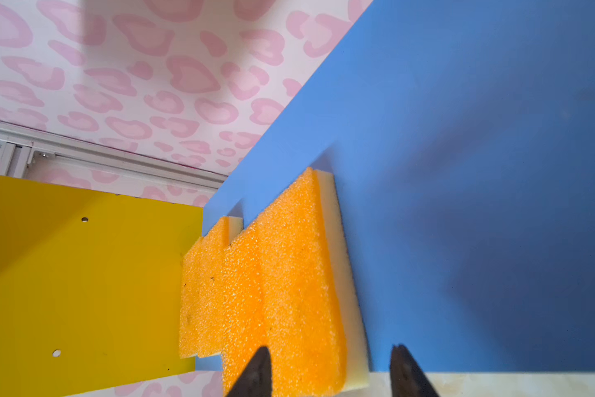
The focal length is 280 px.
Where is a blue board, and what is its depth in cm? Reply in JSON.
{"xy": [510, 114], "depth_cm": 10.7}
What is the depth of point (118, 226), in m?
0.333
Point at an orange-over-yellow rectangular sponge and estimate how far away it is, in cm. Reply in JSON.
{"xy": [201, 290], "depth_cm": 29.4}
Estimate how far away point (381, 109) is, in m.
0.160
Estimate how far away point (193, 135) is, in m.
0.550
